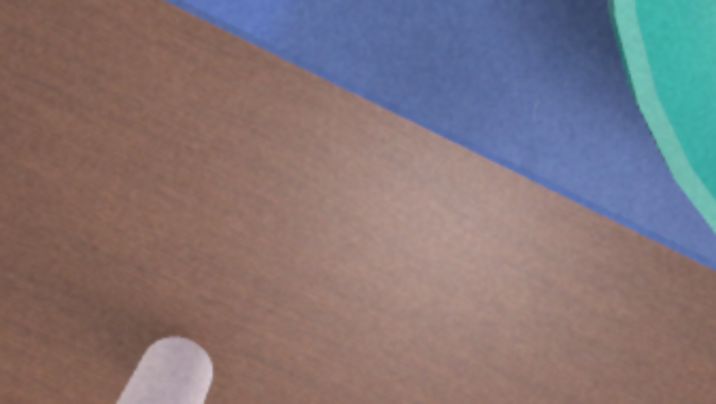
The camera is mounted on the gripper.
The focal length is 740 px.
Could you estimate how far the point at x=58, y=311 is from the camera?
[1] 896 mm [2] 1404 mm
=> 1
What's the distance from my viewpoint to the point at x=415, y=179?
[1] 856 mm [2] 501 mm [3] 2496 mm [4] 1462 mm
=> 1
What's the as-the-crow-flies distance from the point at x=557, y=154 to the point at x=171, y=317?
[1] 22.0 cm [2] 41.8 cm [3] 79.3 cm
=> 3
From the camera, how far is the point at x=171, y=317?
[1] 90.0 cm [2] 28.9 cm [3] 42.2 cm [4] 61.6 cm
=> 1
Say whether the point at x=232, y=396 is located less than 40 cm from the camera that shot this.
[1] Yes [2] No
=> 2
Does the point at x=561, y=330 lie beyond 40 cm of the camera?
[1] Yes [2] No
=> 1
